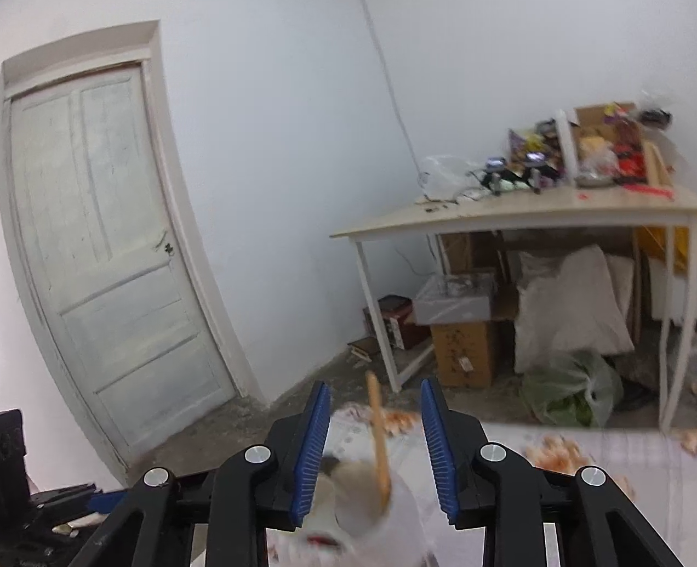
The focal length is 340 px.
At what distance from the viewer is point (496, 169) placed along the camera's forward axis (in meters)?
1.206

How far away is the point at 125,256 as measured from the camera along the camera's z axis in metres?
1.341

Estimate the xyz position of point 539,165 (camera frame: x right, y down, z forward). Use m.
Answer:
(0.674, -0.439, 1.022)

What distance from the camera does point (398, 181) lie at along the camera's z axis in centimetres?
224.8

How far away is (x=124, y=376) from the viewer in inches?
51.65

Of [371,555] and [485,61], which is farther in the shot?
[485,61]

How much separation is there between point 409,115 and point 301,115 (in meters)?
0.897

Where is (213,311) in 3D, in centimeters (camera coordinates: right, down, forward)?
(-65.2, 12.4, 153.0)

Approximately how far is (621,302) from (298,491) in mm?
1445

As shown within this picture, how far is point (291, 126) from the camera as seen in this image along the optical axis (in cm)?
166.1

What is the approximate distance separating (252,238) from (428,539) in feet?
4.735

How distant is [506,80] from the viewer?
5.310 ft

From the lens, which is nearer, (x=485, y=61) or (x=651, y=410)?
(x=651, y=410)

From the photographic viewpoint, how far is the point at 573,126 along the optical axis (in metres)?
1.325

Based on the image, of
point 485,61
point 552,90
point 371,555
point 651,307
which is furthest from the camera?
point 485,61

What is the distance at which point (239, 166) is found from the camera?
1.478m

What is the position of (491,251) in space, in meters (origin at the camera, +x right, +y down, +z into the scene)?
(0.813, -0.191, 1.808)

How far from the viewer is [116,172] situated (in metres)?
1.279

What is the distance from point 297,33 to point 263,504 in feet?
7.458

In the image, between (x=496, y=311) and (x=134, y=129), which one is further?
(x=134, y=129)

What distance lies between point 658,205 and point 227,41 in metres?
1.925

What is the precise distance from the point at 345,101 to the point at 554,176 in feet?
4.592

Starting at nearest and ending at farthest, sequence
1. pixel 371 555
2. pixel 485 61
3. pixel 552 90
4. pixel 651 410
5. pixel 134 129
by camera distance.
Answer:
1. pixel 371 555
2. pixel 651 410
3. pixel 134 129
4. pixel 552 90
5. pixel 485 61
